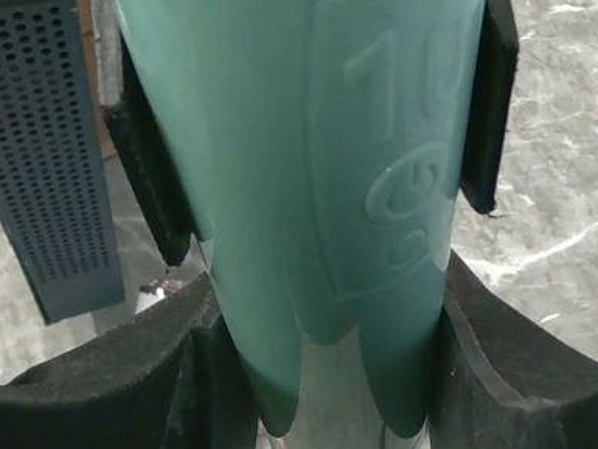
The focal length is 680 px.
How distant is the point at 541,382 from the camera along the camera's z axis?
7.2cm

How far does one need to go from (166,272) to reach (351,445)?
0.322m

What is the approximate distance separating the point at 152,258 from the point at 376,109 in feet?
1.245

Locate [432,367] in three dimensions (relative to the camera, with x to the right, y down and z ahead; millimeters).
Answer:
(22, 23, 111)

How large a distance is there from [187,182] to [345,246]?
0.018 m

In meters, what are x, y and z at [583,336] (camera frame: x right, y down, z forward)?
(0.153, 0.060, 0.354)

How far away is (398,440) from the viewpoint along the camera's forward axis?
11.6 centimetres

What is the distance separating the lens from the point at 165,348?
0.088m

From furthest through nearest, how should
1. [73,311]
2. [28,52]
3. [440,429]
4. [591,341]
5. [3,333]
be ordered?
[3,333] > [73,311] > [591,341] > [28,52] > [440,429]

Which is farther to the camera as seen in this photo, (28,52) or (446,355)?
(28,52)

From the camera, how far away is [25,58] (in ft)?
0.713

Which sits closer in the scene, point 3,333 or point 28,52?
point 28,52

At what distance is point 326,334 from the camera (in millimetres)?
89

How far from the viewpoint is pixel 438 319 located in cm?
10.0

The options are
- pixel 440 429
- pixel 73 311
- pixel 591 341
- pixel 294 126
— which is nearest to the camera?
pixel 294 126

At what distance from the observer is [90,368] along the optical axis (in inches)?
3.22

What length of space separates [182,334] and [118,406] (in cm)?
2.9

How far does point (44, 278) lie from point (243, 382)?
261mm

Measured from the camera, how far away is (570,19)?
413 mm

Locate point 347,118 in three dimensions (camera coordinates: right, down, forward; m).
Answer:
(0.005, -0.010, 0.061)

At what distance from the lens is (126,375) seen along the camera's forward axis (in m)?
0.079
